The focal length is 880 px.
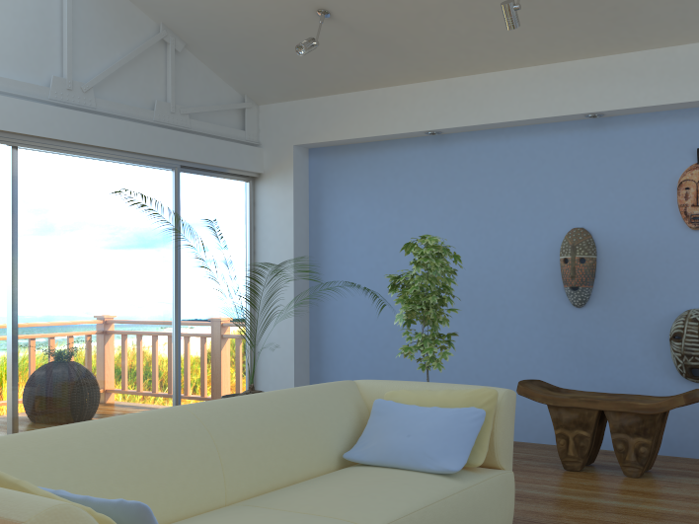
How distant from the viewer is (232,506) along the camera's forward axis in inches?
119

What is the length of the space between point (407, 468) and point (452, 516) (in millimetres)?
348

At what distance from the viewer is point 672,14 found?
198 inches

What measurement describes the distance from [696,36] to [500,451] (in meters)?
3.01

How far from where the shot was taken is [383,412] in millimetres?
3746

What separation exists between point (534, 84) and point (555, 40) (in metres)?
0.38

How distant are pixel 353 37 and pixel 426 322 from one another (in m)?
2.05

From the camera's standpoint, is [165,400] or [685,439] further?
[165,400]

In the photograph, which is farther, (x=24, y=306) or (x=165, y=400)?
(x=165, y=400)

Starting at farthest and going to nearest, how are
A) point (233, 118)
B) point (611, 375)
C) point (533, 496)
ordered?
point (233, 118)
point (611, 375)
point (533, 496)

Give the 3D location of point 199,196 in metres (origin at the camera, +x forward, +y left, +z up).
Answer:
(6.67, 1.12, 0.49)

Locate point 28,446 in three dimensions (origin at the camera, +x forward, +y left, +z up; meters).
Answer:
(2.61, 0.94, -0.54)

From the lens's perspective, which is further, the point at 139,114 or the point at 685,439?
the point at 139,114

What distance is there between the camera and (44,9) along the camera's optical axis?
219 inches

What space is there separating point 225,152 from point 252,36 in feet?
3.13

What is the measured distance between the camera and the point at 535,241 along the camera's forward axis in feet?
19.6

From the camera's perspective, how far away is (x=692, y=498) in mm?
4347

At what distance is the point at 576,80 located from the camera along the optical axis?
564 centimetres

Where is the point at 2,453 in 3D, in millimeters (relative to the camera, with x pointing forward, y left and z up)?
(2532, 985, -545)

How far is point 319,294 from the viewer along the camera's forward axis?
7014mm

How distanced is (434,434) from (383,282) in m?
3.25

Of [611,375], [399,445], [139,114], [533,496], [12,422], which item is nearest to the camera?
[399,445]

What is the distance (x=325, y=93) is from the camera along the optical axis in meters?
6.73
